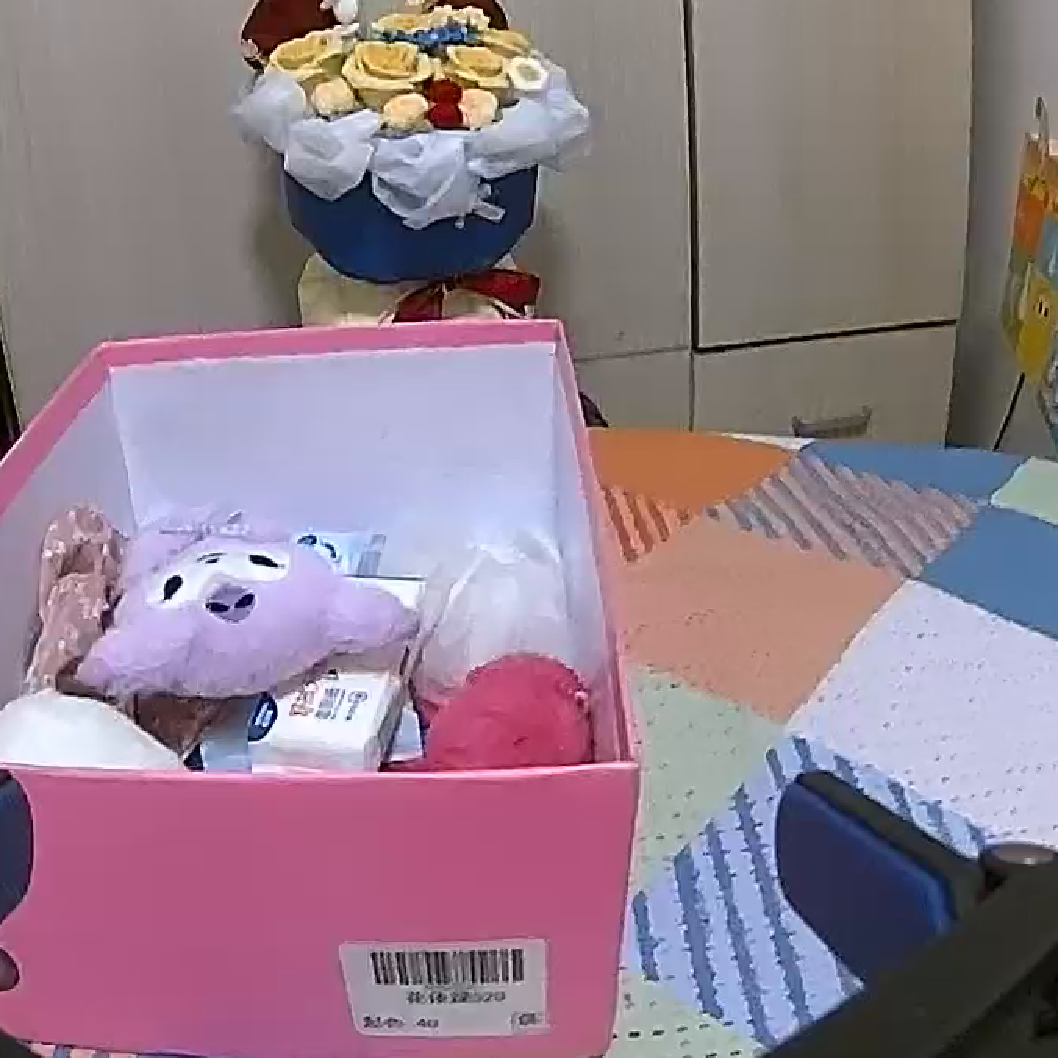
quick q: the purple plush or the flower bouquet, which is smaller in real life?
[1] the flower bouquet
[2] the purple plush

[2] the purple plush

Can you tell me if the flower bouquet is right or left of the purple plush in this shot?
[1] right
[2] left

[1] right

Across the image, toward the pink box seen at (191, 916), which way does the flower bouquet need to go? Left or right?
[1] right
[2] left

[2] left

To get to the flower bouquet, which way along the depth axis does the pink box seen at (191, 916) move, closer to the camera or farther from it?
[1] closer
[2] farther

[2] farther

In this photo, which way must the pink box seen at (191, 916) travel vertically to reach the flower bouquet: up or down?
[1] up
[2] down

[1] up

